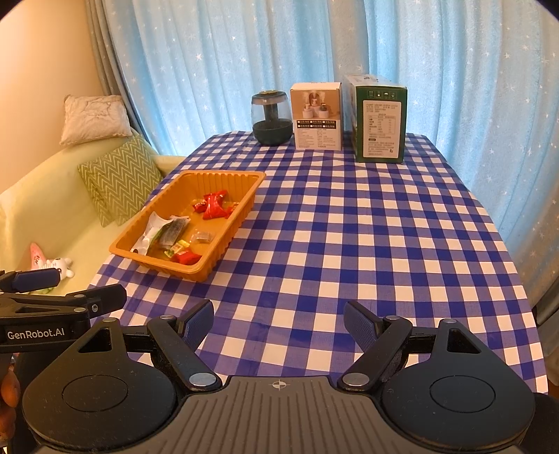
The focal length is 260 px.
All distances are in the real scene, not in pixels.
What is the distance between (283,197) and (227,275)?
0.727 feet

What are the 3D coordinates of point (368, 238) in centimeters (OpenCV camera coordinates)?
(15.3, -0.6, 43.1)

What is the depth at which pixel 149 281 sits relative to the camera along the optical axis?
0.415 m

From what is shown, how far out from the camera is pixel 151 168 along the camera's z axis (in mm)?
1267

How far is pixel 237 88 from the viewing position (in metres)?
0.982

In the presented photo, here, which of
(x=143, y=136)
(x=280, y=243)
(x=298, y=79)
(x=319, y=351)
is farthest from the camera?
(x=143, y=136)

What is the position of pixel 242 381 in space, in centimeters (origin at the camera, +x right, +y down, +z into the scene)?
(-0.9, 3.4, 5.6)

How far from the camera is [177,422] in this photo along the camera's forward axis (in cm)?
4.1

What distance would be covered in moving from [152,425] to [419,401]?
58mm

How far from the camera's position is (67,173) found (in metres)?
0.990

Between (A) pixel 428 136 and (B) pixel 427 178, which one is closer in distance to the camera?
(B) pixel 427 178

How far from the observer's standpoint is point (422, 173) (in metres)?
0.560

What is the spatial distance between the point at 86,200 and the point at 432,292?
151.0 cm

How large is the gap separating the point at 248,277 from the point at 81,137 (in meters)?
1.331

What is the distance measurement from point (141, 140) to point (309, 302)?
54.97 inches

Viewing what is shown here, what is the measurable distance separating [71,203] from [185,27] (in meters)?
1.035

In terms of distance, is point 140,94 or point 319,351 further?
point 140,94

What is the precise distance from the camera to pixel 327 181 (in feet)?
1.881

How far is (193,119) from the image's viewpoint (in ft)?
3.981

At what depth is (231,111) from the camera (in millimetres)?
1087

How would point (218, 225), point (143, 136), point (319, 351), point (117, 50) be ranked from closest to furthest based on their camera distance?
point (319, 351)
point (218, 225)
point (117, 50)
point (143, 136)

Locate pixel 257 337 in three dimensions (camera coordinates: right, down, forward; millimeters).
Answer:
(-27, 124, 323)

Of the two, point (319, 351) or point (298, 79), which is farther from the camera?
point (298, 79)
